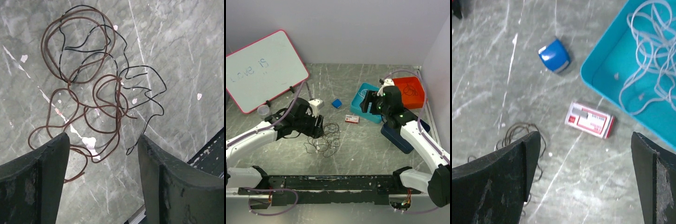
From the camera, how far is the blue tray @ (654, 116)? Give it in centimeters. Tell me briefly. From the viewpoint of this photo, the blue tray @ (654, 116) is 27.5 centimetres away.
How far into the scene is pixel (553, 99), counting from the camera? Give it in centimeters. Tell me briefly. The estimated depth of pixel (553, 99) from the camera is 35.4 centimetres.
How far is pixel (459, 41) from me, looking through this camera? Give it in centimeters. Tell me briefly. From where the picture was taken, pixel (459, 41) is about 47.2 centimetres away.
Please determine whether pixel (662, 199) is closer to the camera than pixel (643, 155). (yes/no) yes
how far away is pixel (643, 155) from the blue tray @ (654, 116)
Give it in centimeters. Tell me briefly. The blue tray @ (654, 116) and pixel (643, 155) are 19.1 centimetres apart.
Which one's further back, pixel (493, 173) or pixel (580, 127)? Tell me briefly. Depth comparison of pixel (493, 173) and pixel (580, 127): the farther is pixel (580, 127).
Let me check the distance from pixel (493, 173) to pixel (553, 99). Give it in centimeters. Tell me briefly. Taking depth into account, pixel (493, 173) and pixel (553, 99) are 27.4 centimetres apart.
